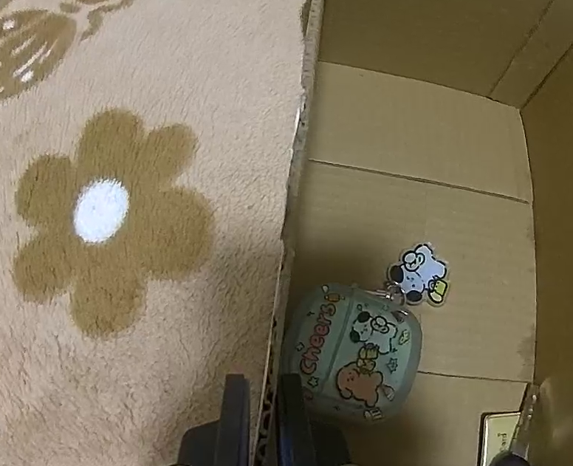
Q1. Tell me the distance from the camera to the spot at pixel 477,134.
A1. 247 mm.

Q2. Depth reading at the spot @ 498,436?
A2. 187 mm.

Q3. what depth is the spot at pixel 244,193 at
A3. 228 mm.

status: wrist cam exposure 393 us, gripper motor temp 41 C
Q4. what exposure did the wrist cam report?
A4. 393 us

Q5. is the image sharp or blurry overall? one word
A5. Soft

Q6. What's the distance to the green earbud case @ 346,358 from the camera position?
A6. 173 mm.

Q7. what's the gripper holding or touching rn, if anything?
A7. It isn't holding anything, though its fingers are either side of the box's cardboard wall.

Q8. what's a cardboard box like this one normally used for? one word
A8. Storage

